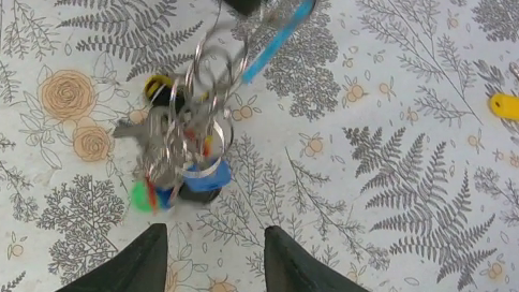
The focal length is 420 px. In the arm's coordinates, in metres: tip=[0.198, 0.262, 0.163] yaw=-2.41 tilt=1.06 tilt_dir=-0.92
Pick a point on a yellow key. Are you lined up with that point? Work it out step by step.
Yellow key: pixel (507, 107)
Where the gripper would land, going straight down: (189, 249)
Offset right in the picture ≈ 0.269 m
Offset up in the picture ≈ 0.117 m
Picture right, in the arm's axes = (cos(yaw), sin(yaw)) = (cos(-2.41), sin(-2.41)) = (-0.744, -0.668)
Picture up, in the arm's axes = (-sin(yaw), cos(yaw)) = (0.668, -0.744)
Move = offset right × picture right + offset up × picture up = 0.269 × (-0.744, -0.668) + 0.117 × (0.668, -0.744) = (-0.122, -0.267) m
Target = tip + move = (0.198, 0.262) + (-0.122, -0.267) = (0.076, -0.005) m
Distance to move = √((-0.122)² + (-0.267)²) = 0.294 m
Lined up (within 0.02 m)? 0.294 ≥ 0.02, so no
